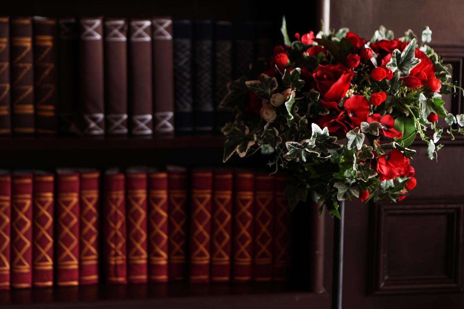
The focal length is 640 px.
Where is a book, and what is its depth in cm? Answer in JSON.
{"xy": [163, 75], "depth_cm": 132.6}
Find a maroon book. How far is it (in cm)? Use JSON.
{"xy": [67, 228], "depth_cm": 131.7}
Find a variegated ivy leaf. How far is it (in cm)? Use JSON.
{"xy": [263, 86], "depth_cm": 110.2}
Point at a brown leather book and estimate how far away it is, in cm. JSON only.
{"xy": [91, 75], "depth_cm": 129.6}
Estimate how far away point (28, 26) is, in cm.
129.0
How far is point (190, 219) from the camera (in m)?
1.367
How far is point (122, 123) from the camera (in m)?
1.319
